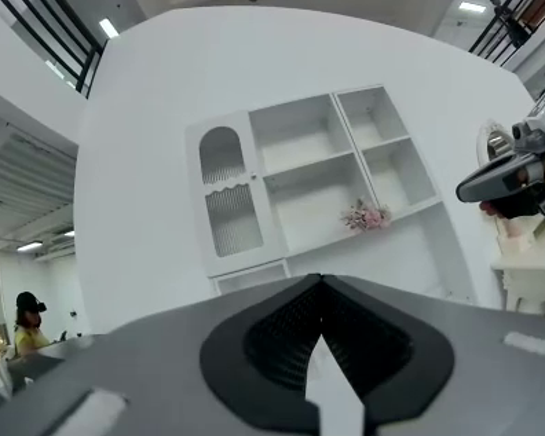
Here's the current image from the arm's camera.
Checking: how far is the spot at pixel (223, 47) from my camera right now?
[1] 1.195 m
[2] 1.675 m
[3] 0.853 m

[1] 1.195 m

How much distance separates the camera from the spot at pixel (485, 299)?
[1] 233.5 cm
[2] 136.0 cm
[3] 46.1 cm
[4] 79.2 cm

[4] 79.2 cm

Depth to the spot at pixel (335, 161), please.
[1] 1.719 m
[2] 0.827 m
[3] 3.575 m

[2] 0.827 m

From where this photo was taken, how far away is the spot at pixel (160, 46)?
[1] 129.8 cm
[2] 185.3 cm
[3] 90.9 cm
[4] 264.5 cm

[1] 129.8 cm

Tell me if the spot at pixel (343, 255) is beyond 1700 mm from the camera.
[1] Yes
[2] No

[2] No

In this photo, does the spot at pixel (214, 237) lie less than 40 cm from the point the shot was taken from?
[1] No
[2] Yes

[1] No

